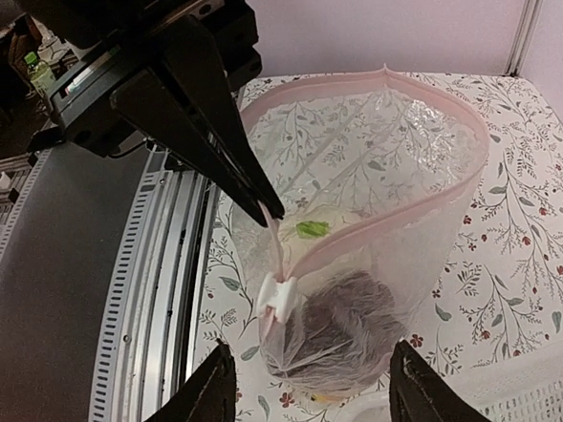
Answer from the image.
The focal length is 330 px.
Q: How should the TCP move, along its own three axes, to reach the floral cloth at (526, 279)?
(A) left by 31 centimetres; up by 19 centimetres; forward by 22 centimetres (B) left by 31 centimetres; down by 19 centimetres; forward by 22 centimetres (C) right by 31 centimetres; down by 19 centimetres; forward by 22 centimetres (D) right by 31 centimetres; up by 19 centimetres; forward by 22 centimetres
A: (C)
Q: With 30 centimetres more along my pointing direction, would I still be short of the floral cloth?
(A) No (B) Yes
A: (A)
